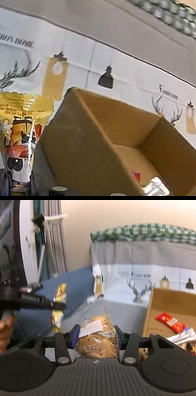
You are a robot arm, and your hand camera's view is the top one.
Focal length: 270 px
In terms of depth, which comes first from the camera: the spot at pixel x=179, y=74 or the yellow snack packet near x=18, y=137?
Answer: Should be the yellow snack packet near x=18, y=137.
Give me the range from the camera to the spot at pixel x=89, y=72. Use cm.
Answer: About 79.1 centimetres.
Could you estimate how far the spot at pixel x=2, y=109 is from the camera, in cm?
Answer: Close to 14.7 centimetres.
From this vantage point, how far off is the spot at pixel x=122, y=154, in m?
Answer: The camera is 0.618 metres from the spot at pixel x=122, y=154.
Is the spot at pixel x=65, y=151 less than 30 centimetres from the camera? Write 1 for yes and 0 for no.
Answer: 0
